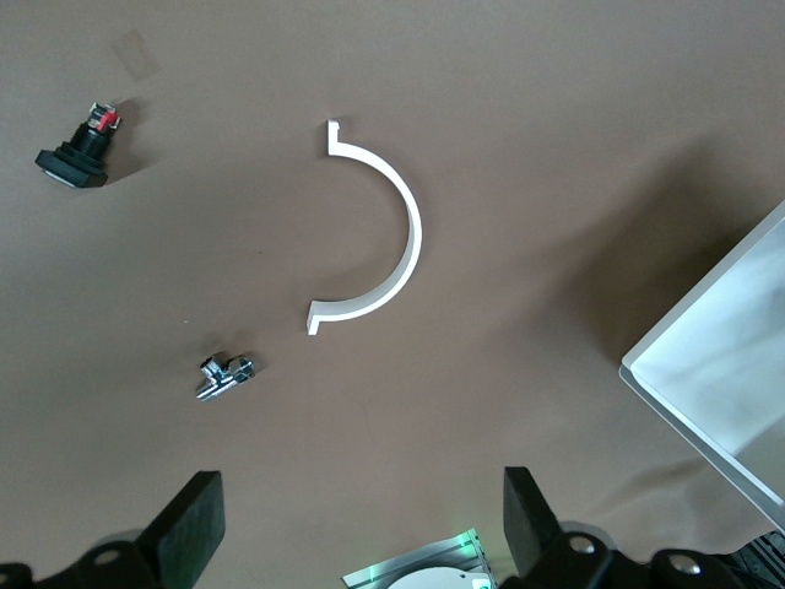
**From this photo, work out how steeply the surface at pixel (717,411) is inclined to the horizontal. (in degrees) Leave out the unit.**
89

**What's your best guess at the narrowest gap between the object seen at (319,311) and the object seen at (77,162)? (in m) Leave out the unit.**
0.15

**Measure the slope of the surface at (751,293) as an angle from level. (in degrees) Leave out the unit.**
10

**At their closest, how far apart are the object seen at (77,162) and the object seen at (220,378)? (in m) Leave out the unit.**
0.18

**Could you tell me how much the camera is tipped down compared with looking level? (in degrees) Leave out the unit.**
63

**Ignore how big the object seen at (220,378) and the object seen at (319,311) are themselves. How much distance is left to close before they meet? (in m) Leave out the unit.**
0.07

